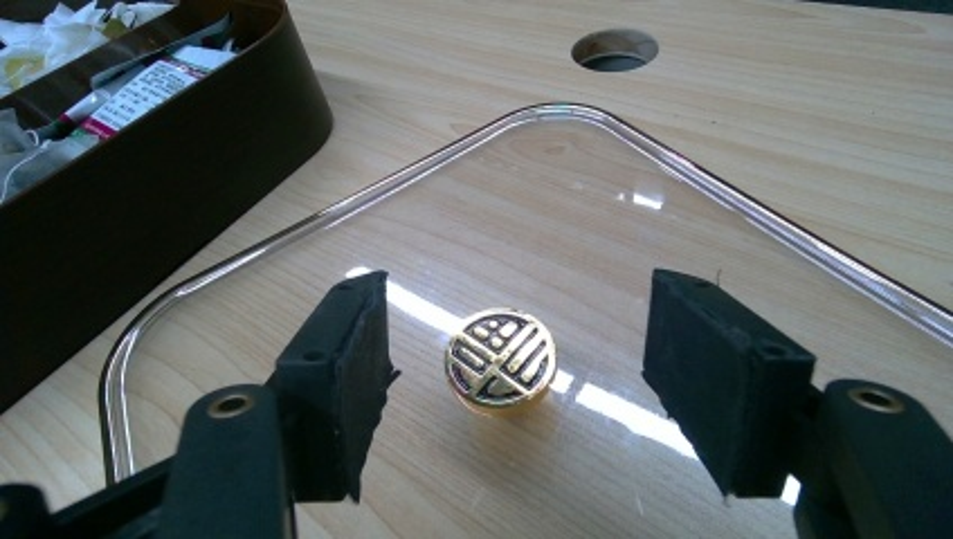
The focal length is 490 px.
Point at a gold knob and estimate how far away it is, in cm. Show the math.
Position in the image: (502, 362)
Endpoints: (446, 359), (556, 359)
Size in pixels = 556 − 446 = 110 px
True size ≈ 3.2 cm
Depth = focal length × true size ÷ size in pixels = 490 × 3.2 ÷ 110 = 14.3 cm
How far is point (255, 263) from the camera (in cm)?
22.3
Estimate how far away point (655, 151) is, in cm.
22.8
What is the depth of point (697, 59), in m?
0.272
